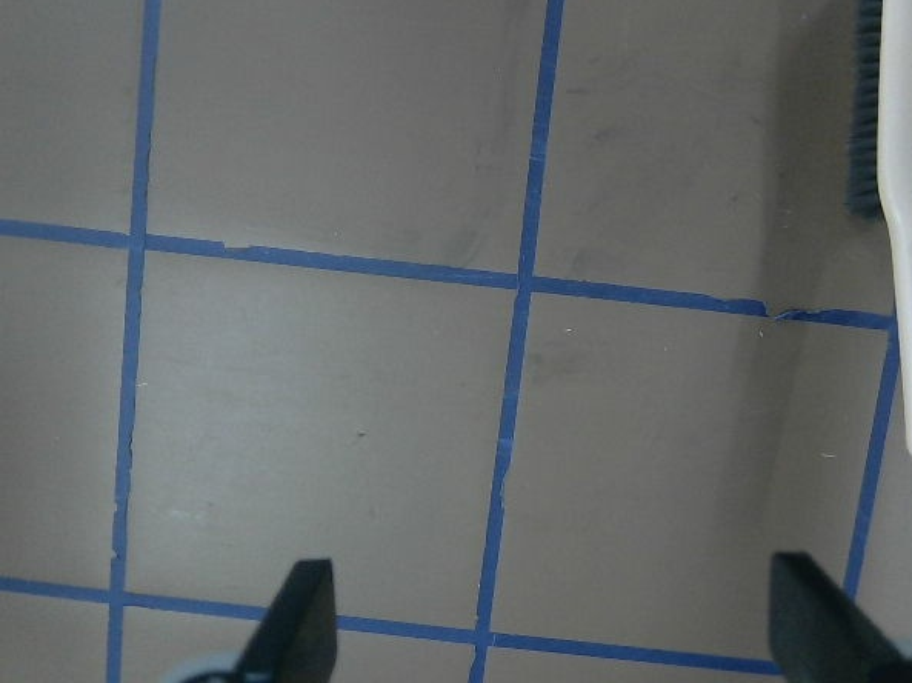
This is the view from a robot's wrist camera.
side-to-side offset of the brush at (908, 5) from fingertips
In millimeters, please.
Roughly 209 millimeters to the right.
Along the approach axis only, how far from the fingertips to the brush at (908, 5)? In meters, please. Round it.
Close to 0.24 meters.
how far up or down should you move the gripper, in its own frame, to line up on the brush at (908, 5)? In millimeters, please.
Move the gripper 203 millimeters up.
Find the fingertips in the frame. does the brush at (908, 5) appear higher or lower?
The brush at (908, 5) is higher in the frame.
